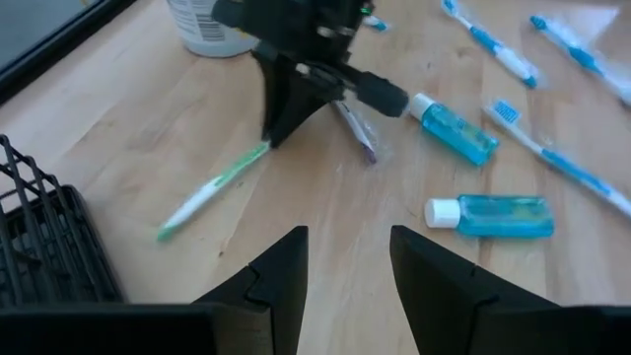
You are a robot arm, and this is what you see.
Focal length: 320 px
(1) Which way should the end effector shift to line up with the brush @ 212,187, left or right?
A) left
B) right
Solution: A
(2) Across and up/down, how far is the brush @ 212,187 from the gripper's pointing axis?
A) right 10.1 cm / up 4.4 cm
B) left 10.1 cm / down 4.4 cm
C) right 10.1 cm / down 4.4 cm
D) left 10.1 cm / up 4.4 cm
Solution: B
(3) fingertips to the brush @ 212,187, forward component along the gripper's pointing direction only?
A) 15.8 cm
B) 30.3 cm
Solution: A
